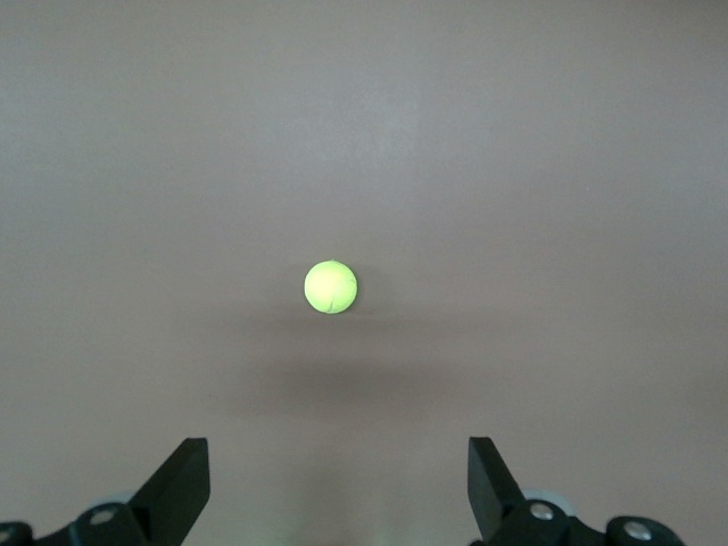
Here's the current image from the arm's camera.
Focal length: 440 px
I want to know how far the point at (313,501) is from the camera.
[1] 39.8 cm
[2] 24.6 cm
[3] 64.4 cm
Answer: 3
please estimate depth for the point at (54,308)
[1] 201.3 cm
[2] 109.5 cm
[3] 32.4 cm
[4] 59.6 cm
Answer: 4
How far into the scene is the point at (573,130), counting from the camera?
[1] 128.9 cm
[2] 83.9 cm
[3] 54.7 cm
Answer: 3
Quick one: depth of the point at (358,428)?
[1] 132.3 cm
[2] 62.3 cm
Answer: 2
Could you check which is nearer to the camera, the point at (364,488) or the point at (243,126)?
[1] the point at (364,488)
[2] the point at (243,126)
Answer: 2
Now find how far the point at (364,488) is from the point at (214,388).
[1] 36.7 cm
[2] 26.1 cm
Answer: 2
Give me the depth of the point at (214,388).
[1] 41.1 cm
[2] 27.5 cm
[3] 18.4 cm
[4] 61.4 cm
Answer: 4
